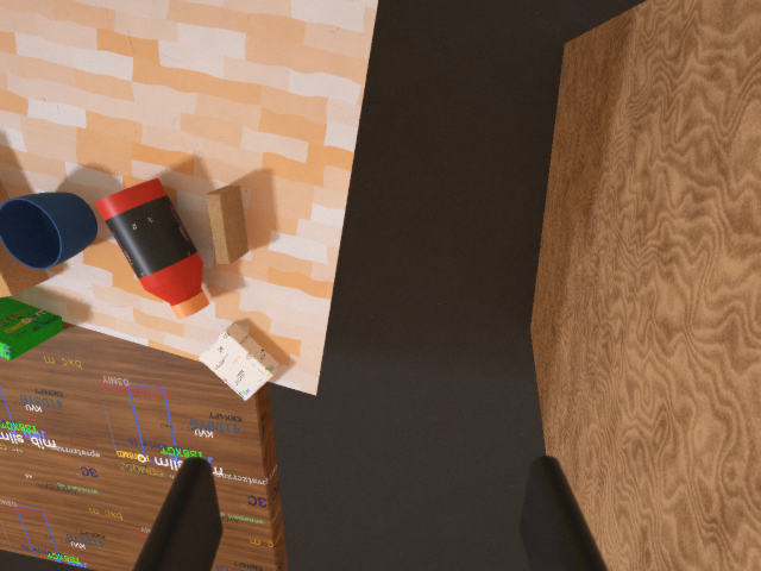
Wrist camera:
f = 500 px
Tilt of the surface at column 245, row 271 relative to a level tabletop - 0 degrees
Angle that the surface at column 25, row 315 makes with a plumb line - 0 degrees
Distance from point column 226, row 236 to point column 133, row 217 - 2.8 inches
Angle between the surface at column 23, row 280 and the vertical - 0 degrees
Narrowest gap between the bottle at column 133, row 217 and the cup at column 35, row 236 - 1.4 inches
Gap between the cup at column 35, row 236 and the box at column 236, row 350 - 5.6 inches
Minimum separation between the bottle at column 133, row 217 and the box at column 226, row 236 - 0.9 inches
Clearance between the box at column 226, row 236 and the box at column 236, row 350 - 2.8 inches
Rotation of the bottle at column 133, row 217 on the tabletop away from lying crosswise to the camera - 67 degrees
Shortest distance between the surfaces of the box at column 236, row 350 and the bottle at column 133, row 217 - 1.1 inches
